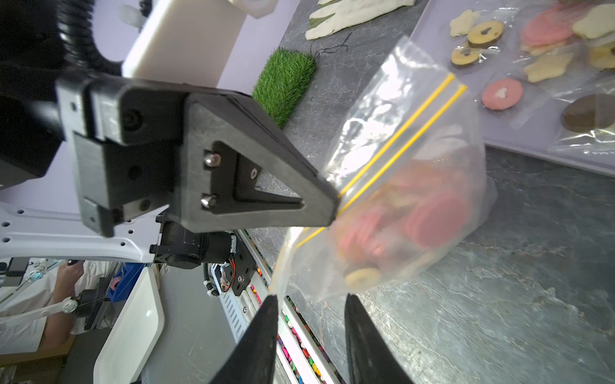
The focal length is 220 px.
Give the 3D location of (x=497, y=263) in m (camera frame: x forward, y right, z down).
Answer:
(0.194, 0.171, 0.065)

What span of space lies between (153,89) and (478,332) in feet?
0.929

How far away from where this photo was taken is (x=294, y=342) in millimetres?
309

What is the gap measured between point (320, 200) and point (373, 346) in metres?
0.054

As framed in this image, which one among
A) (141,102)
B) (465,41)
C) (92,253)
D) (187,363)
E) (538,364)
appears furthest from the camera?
(187,363)

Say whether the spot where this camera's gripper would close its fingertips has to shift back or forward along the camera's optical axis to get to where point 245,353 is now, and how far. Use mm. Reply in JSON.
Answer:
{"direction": "back", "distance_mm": 32}

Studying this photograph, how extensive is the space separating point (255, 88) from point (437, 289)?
509 mm

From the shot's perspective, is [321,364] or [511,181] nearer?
[511,181]

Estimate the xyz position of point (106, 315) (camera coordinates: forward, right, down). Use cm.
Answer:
(94.0, -88.4, 52.8)

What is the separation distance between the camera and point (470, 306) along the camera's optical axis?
0.653 ft

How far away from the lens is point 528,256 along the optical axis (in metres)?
0.184

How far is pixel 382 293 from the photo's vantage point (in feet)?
0.821

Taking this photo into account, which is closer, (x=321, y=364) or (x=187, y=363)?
(x=321, y=364)

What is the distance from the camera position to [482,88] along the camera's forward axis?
0.236 m

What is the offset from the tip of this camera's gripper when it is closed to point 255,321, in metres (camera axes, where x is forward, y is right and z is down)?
(-0.019, -0.020, -0.006)

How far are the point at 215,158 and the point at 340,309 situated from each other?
25.6cm

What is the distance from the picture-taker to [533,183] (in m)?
0.193

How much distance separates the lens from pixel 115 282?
0.900 meters

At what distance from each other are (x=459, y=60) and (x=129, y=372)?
969mm

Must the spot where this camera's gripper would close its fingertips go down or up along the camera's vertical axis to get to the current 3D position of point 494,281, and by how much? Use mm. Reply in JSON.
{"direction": "down", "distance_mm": 29}

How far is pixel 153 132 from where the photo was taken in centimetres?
8.7

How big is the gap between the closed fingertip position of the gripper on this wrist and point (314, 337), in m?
0.248

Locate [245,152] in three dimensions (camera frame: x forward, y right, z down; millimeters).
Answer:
(96, -28, -14)

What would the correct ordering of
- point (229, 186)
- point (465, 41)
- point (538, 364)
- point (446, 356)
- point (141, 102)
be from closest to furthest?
point (141, 102)
point (229, 186)
point (538, 364)
point (446, 356)
point (465, 41)

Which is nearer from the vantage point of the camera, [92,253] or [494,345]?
[494,345]

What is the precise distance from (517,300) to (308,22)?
0.601 m

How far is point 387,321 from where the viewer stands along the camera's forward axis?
0.240 meters
